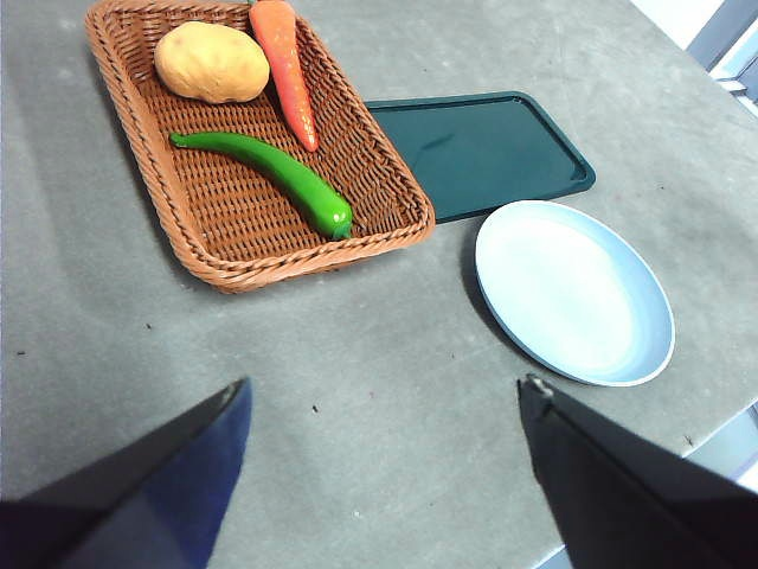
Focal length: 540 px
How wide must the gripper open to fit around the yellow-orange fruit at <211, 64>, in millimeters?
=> approx. 63 millimeters
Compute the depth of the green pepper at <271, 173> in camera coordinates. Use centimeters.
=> approx. 43.2 centimeters
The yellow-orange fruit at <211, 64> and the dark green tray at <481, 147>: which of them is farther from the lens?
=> the dark green tray
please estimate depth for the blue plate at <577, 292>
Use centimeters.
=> approx. 51.6 centimeters
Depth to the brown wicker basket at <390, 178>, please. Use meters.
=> approx. 0.441 meters
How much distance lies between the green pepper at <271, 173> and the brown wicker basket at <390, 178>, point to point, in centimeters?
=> approx. 9.6 centimeters
